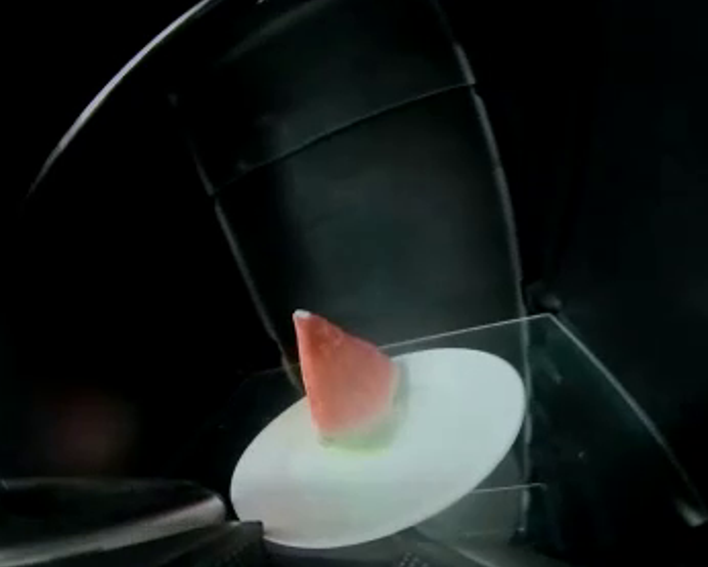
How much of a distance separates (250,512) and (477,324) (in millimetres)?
277

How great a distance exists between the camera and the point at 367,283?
328mm

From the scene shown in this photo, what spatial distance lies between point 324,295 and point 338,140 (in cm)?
15.7

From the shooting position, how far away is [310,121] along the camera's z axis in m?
0.299

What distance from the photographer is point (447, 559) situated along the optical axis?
53mm

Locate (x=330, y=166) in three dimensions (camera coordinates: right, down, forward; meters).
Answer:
(-0.021, -0.113, 0.306)

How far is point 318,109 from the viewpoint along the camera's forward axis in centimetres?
29.4

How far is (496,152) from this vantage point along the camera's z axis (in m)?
0.271

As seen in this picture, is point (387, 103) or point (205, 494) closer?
point (205, 494)

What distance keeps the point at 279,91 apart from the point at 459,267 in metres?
0.244

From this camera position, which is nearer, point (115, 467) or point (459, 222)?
point (115, 467)

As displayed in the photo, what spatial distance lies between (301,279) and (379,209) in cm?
11.1

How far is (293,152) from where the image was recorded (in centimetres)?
31.0

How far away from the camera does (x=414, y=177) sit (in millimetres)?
293

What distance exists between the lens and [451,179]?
11.28 inches

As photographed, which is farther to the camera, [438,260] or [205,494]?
[438,260]

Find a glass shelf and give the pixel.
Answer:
[598, 439]

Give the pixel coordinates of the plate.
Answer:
(440, 430)

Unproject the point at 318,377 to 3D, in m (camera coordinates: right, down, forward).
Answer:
(-0.017, 0.043, 0.139)
